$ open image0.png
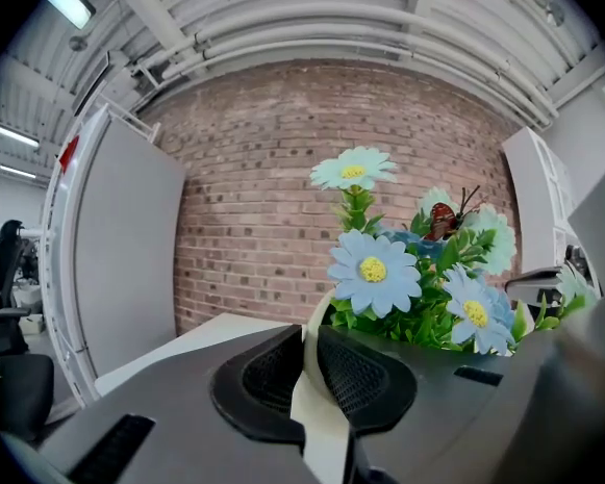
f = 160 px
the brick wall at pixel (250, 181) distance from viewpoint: 0.75 meters.
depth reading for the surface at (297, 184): 0.72 meters.
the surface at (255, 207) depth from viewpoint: 0.73 meters.
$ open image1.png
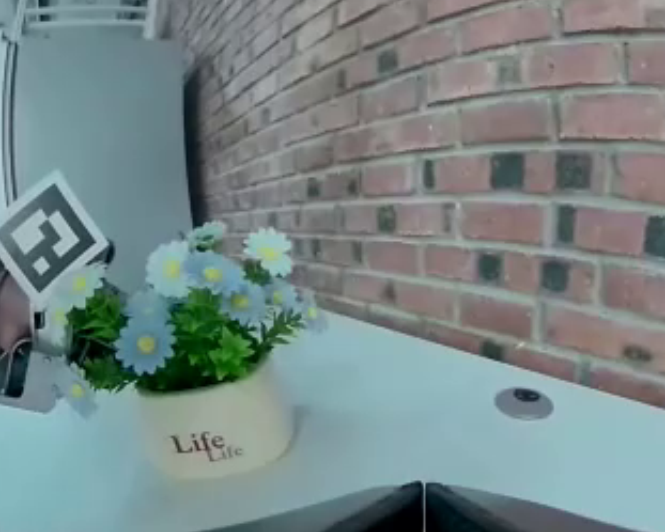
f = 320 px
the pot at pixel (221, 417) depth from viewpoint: 0.23 meters.
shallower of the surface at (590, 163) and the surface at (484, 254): The surface at (590, 163).
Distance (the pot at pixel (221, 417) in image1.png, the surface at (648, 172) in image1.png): 0.43 meters.
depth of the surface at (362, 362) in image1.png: 0.40 meters.
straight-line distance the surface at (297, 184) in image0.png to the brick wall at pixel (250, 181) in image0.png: 0.24 meters.
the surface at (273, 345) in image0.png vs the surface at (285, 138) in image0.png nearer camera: The surface at (273, 345) in image0.png.
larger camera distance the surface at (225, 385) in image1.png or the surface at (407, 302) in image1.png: The surface at (407, 302) in image1.png.
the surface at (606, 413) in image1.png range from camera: 0.21 meters.
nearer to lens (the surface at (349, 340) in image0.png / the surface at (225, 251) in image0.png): The surface at (349, 340) in image0.png.
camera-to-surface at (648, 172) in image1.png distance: 0.22 meters.
